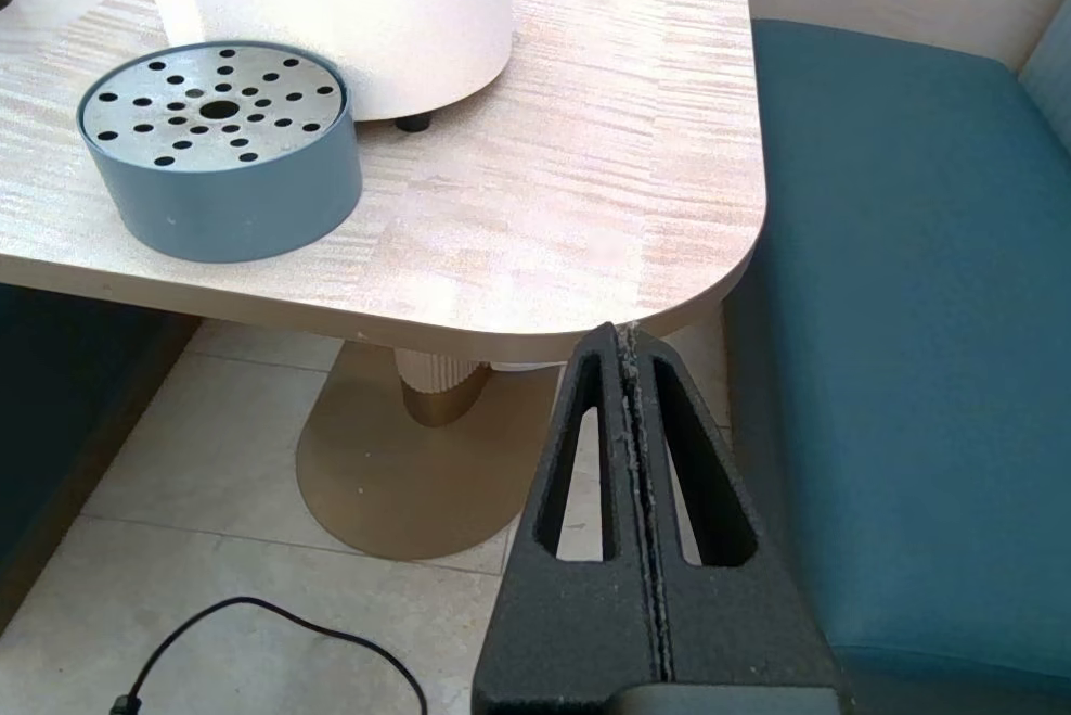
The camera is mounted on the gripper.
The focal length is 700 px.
To pick up the drip tray, how wide is it across in cm?
11.1 cm
